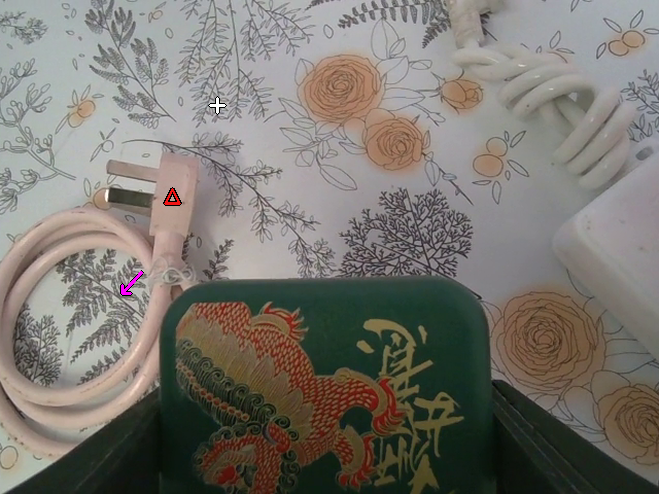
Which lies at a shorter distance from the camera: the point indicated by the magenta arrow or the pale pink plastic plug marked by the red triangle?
pale pink plastic plug marked by the red triangle
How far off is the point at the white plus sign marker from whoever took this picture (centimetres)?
22.5
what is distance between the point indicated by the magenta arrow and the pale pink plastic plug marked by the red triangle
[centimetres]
6.0
